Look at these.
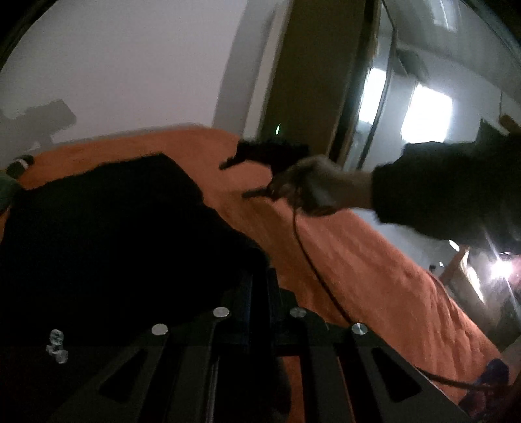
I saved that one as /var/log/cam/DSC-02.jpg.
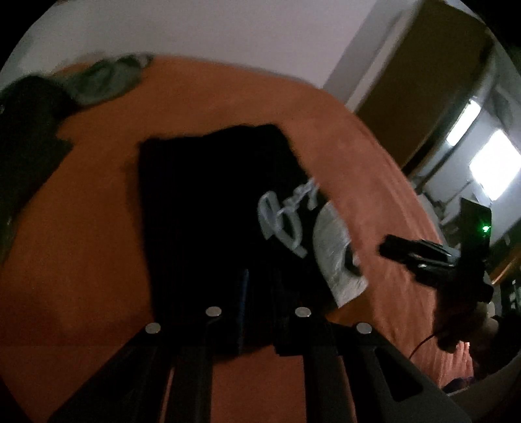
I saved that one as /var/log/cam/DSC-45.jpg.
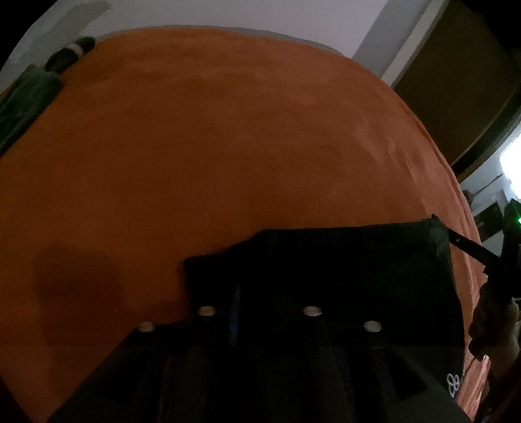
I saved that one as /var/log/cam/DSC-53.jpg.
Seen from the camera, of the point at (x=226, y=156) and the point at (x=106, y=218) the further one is the point at (x=226, y=156).
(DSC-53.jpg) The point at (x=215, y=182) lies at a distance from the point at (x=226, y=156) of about 1.3 inches.
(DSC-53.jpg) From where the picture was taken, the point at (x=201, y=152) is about 7.2 inches away.
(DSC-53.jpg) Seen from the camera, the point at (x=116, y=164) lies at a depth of 6.1 inches.
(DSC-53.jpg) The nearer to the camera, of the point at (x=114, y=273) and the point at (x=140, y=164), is the point at (x=114, y=273).
